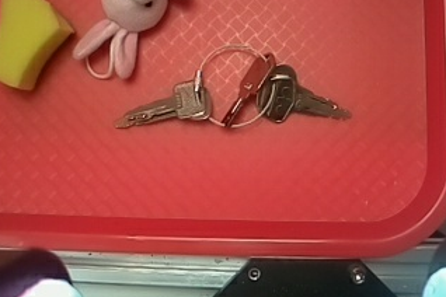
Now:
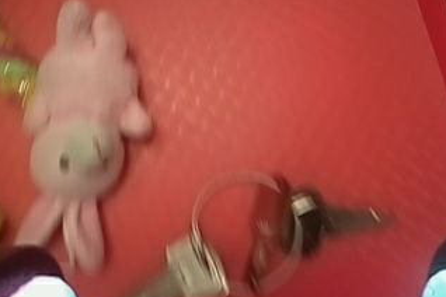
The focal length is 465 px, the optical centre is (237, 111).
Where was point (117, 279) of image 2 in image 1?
[136, 93]
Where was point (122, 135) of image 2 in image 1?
out of view
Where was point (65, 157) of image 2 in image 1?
out of view
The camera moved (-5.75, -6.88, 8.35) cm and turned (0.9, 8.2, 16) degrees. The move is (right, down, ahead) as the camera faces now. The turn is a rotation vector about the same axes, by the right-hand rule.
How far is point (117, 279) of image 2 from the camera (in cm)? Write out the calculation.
Match in image 1: (136, 93)
Lens distortion: small
Without the rotation = (136, 93) rotated by (-0.9, -8.2, -16) degrees = (64, 139)
Shift in y = 139 - 279 = -140 px
Pixels from centre = 139 - 111 = 28 px
Depth = (focal length * move down - pixels from centre * move ahead) / shift = (465 * (-6.88) - 28 * 8.35) / (-140) = (-3199.2 - 233.8) / (-140) = -3433 / (-140) = 24.5 cm
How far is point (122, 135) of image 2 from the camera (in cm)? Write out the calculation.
Match in image 1: out of view, so can't triangulate
Estimated depth ≈ 25.0 cm
